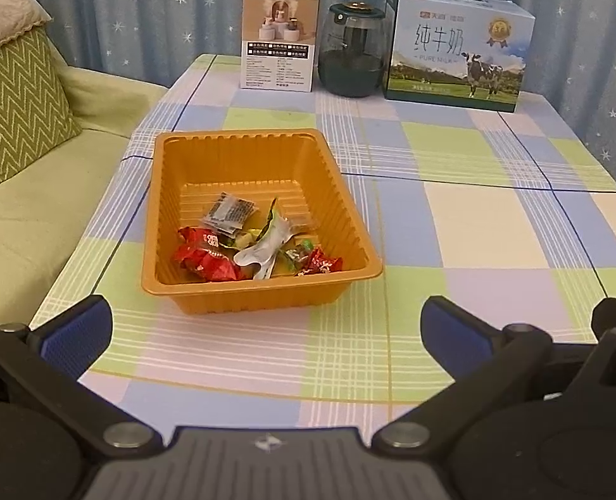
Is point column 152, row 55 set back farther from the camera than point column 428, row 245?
Yes.
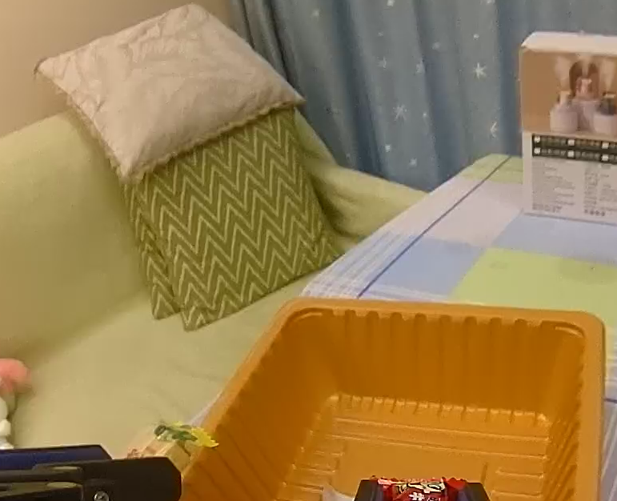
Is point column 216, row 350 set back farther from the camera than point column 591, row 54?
Yes.
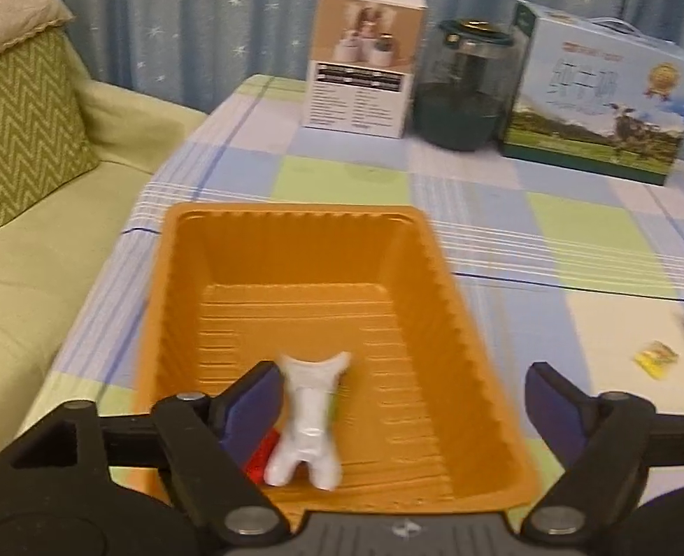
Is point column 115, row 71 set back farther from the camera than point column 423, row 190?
Yes.
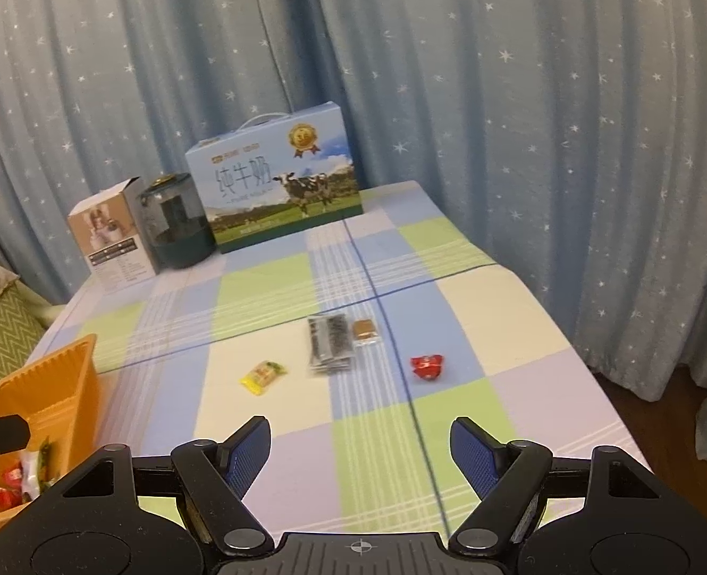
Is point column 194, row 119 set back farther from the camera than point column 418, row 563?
Yes.
